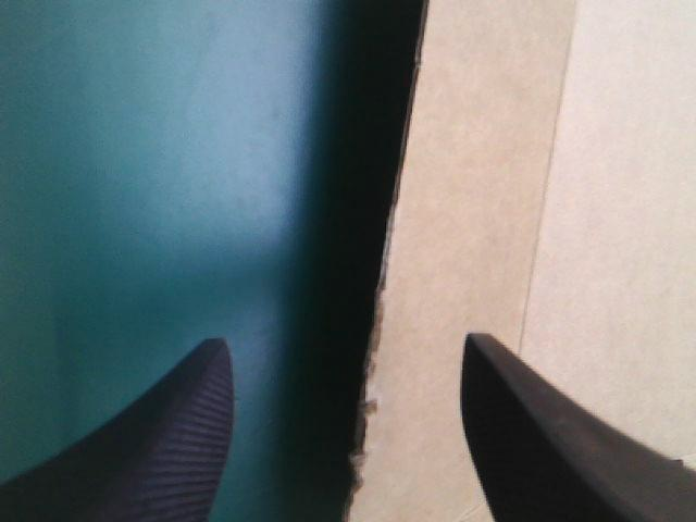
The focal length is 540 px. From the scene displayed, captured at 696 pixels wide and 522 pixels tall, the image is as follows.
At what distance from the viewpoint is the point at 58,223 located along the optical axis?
15.0cm

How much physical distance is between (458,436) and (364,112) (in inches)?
4.42

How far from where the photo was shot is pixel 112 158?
153mm

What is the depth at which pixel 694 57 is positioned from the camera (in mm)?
232

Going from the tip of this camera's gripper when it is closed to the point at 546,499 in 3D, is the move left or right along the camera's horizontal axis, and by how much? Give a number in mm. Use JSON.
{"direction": "right", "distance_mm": 27}

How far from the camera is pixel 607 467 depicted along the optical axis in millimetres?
70

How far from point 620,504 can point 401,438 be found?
10.6cm

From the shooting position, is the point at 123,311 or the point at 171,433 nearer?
the point at 171,433

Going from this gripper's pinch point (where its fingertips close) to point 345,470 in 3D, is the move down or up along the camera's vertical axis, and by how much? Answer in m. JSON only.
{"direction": "down", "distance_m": 0.053}

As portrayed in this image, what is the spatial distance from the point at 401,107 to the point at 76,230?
0.356 ft

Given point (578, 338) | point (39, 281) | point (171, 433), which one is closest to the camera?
point (171, 433)

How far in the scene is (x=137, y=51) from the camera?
151mm

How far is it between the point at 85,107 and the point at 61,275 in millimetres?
47

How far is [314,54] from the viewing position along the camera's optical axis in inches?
6.72

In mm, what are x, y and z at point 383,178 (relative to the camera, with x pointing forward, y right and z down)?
(185, 14, -19)

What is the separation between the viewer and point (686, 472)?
6.8 centimetres

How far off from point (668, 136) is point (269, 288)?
0.183 m

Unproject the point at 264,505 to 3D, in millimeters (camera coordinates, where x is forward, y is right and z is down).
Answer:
(188, -27, 94)

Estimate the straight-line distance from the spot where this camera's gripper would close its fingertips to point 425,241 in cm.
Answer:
5.1

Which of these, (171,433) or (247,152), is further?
(247,152)

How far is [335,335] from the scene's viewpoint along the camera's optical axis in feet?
0.611

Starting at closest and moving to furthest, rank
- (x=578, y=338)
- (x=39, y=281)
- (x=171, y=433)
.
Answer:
(x=171, y=433) < (x=39, y=281) < (x=578, y=338)

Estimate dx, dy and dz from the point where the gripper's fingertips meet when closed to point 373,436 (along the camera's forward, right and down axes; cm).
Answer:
(3.3, 0.7, 2.6)

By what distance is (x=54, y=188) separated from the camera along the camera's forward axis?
0.487ft

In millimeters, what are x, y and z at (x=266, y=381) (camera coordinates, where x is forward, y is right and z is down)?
(179, -25, 49)

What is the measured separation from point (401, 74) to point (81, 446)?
14.7cm

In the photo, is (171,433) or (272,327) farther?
(272,327)
